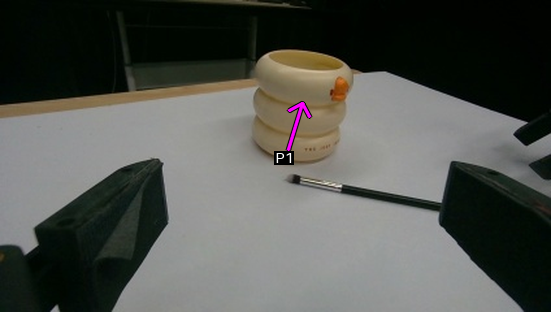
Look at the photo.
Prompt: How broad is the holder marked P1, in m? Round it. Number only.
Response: 0.10

